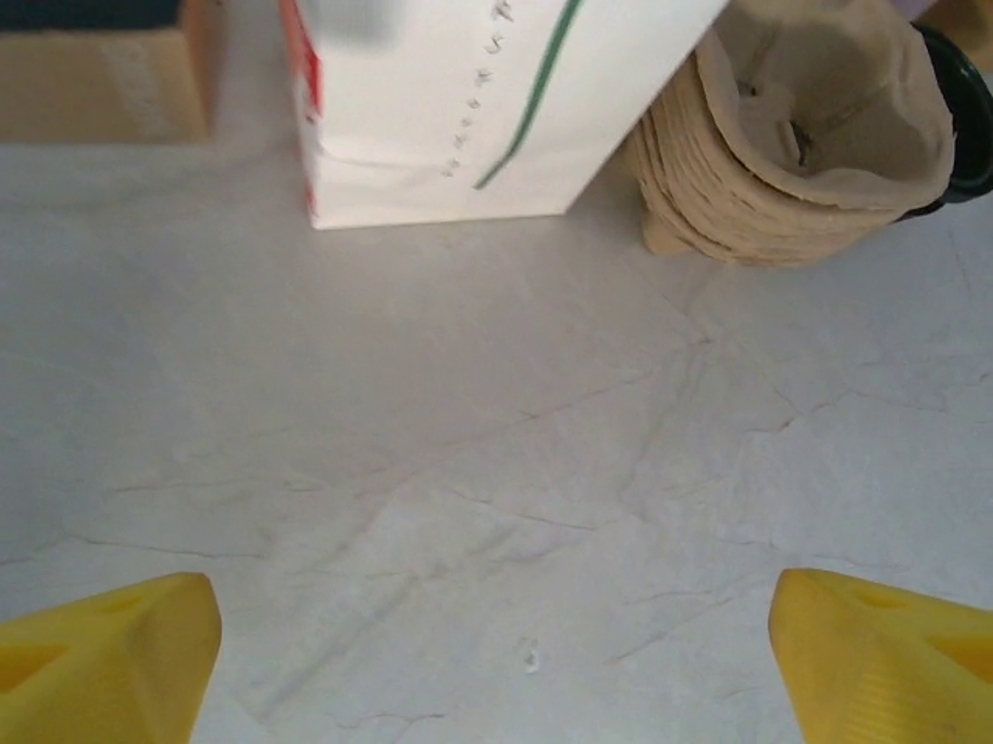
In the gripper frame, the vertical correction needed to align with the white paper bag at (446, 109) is 6.4cm up.
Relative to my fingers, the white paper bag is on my left.
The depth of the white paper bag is 18.1cm.
